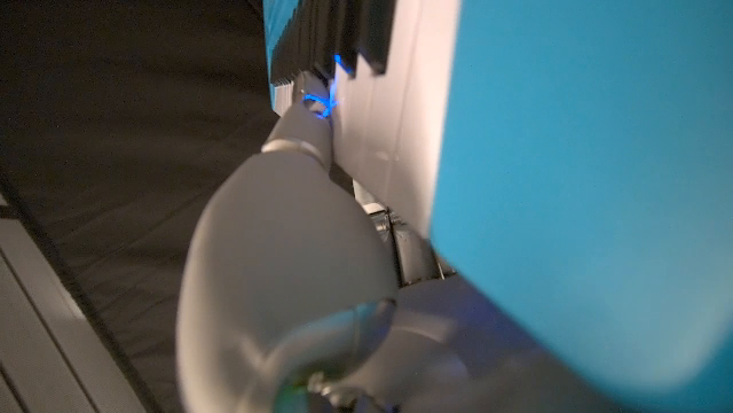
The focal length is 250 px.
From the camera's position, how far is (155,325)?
65.8 centimetres

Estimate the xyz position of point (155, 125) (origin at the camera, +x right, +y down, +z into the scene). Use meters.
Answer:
(-0.562, -0.227, 0.671)

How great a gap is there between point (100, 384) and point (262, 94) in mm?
802

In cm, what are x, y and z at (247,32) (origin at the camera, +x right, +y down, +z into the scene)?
(-32.8, -47.0, 69.6)

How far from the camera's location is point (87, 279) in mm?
649

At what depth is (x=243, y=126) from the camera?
0.69 m

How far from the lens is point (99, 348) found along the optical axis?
25.31 inches

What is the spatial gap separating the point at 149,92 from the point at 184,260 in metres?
0.42

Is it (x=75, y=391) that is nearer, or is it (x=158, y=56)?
(x=158, y=56)

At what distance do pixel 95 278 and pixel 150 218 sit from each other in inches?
7.53

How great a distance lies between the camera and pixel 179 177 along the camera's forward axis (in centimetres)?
67.3

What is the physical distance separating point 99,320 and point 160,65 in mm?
627

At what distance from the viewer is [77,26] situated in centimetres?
66.4

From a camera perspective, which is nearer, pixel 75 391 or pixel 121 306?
pixel 121 306

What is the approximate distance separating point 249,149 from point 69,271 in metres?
0.53

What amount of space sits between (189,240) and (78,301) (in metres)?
0.30

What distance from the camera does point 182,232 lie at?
670mm

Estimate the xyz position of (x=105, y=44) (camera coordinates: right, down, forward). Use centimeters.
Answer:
(-68.8, -42.2, 66.7)

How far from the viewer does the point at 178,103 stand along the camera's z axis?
677mm

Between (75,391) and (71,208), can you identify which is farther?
(75,391)

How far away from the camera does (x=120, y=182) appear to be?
0.66 meters
